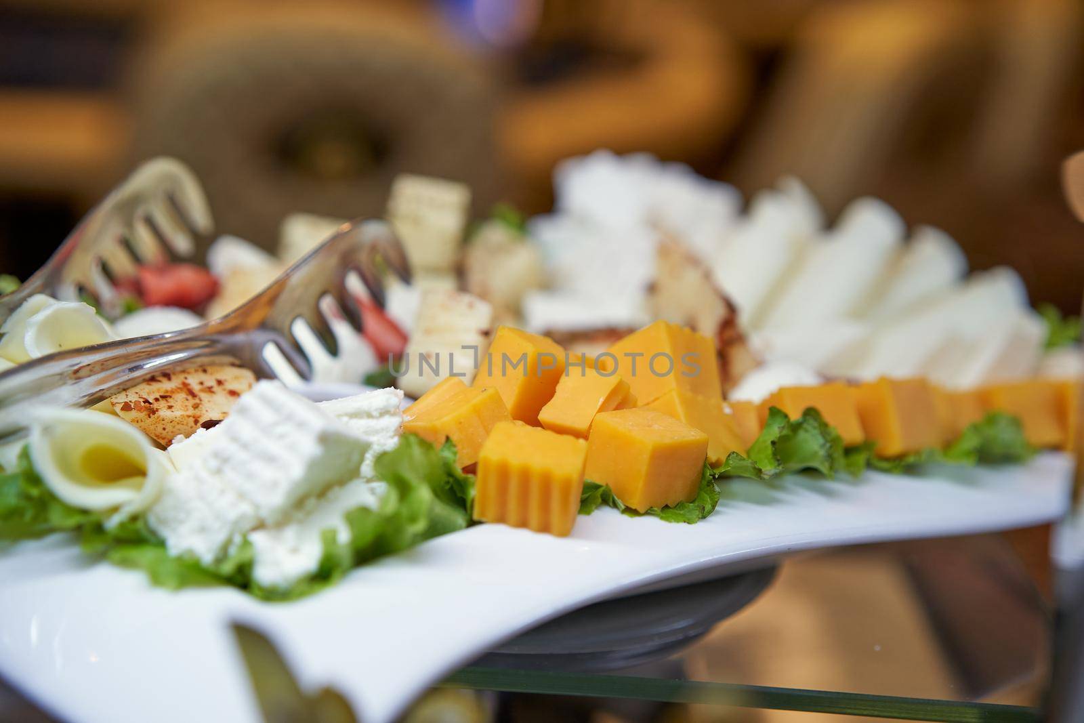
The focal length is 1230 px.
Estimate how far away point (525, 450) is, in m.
0.26
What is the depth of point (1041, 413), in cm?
40.8
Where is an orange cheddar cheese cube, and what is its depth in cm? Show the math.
Position in the image: (646, 457)
Edge pixels: (588, 441), (700, 471)
Span in the image = √((700 - 588)² + (471 - 441)²) = 116 px
Physical span ≈ 2.6 cm
Distance = focal length × physical span / span in the image = 1230 × 2.6 / 116 = 27.6 cm
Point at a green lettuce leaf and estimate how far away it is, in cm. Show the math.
Position in the image: (371, 536)
Edge pixels: (0, 536), (469, 509)
Span in the image = √((469 - 0)² + (536 - 509)²) = 470 px
Physical span ≈ 9.5 cm
Distance = focal length × physical span / span in the image = 1230 × 9.5 / 470 = 24.9 cm
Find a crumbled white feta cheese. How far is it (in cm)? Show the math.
Position in the image: (252, 471)
Edge pixels: (154, 529), (339, 421)
Span in the image = √((339 - 154)² + (529 - 421)²) = 214 px
Physical span ≈ 4.2 cm
Distance = focal length × physical span / span in the image = 1230 × 4.2 / 214 = 24.1 cm
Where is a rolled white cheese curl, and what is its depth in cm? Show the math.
Position in the image: (97, 462)
Edge pixels: (30, 431), (160, 490)
Span in the image = √((160 - 30)² + (490 - 431)²) = 143 px
Physical span ≈ 2.8 cm
Distance = focal length × physical span / span in the image = 1230 × 2.8 / 143 = 24.1 cm
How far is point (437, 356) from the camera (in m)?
0.34
